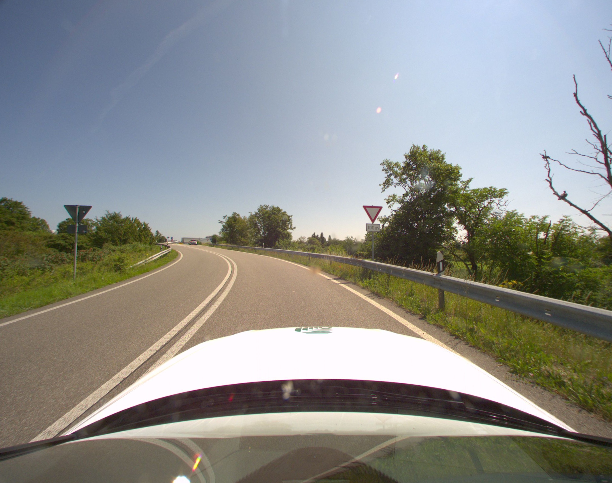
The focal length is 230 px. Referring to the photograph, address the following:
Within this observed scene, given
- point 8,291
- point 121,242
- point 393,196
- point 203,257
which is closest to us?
point 8,291

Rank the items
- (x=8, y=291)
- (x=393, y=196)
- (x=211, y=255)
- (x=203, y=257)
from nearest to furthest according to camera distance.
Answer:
(x=8, y=291) < (x=393, y=196) < (x=203, y=257) < (x=211, y=255)

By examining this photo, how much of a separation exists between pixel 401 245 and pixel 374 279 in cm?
391

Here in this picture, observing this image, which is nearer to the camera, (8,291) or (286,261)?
(8,291)

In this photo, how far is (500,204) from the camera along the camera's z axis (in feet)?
27.9

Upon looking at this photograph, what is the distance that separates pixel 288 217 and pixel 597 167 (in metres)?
32.7

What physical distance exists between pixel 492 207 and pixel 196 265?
16415 millimetres

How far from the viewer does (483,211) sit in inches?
346

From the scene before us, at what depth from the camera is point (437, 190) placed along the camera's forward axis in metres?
11.3

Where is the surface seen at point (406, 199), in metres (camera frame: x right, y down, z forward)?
(5.68, -2.36, 12.82)

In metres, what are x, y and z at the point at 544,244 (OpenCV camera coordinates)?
(6.75, 0.09, 6.35)

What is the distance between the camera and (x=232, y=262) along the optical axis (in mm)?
17200

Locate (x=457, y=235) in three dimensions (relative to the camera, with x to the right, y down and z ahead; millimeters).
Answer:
(7156, -264, 10668)

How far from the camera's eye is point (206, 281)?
9.16 metres

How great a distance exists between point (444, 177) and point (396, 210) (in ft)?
8.41

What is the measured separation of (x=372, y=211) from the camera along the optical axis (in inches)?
368

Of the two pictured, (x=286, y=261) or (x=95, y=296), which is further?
(x=286, y=261)

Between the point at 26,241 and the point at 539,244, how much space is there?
3069cm

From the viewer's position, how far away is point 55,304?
625cm

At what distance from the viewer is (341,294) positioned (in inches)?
257

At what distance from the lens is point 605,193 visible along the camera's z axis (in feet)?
17.4

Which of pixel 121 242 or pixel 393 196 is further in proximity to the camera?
pixel 121 242

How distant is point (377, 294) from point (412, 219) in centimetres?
586
